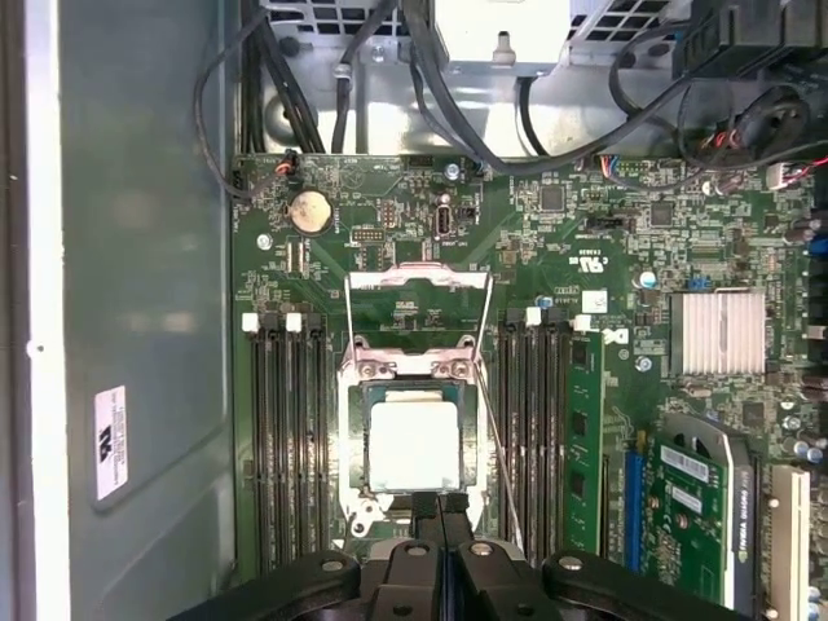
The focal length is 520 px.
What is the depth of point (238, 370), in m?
0.257
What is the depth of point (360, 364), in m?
0.255
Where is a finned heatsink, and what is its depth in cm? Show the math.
Pixel: (717, 339)
Edge pixels: (672, 333), (765, 333)
Span in pixels = 765 − 672 = 93 px
Actual span ≈ 4.8 cm
Distance = focal length × actual span / span in pixels = 520 × 4.8 / 93 = 26.8 cm
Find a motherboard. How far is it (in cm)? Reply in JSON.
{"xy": [564, 348], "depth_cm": 25.9}
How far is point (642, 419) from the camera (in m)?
0.268
